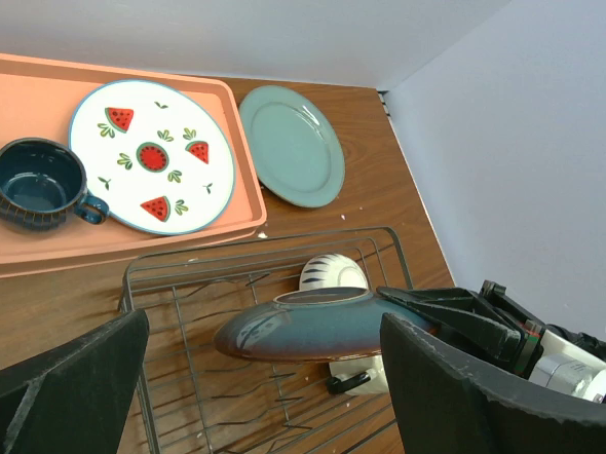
Which direction of camera yaw, left or right, would bring the white fruit-marked plate seen at <157, 158> closer to the middle of the image?
Left

If the goal is to get the dark blue cup farther from the photo's vertical midline, should I tap its left or right side?
Right

